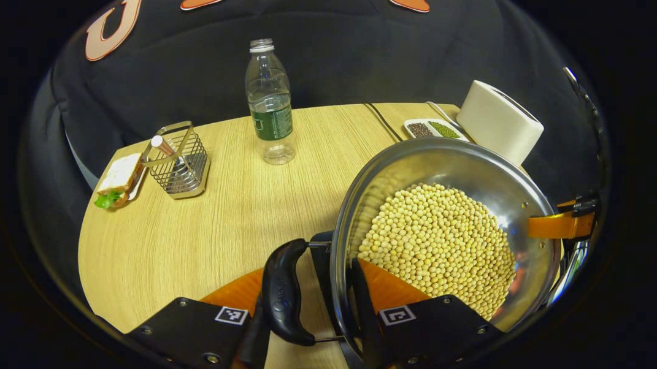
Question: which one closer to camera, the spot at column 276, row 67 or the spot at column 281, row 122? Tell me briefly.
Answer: The spot at column 276, row 67, by the look of it.

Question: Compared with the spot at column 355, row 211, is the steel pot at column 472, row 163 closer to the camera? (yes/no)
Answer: No

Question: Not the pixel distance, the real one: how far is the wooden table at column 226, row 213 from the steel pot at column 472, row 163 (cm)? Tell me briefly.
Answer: Roughly 33.9 centimetres in a straight line.

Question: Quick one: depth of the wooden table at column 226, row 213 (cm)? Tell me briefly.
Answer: The wooden table at column 226, row 213 sits about 23.8 centimetres away.

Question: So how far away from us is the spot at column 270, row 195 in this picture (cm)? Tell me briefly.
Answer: 26.2 centimetres from the camera.

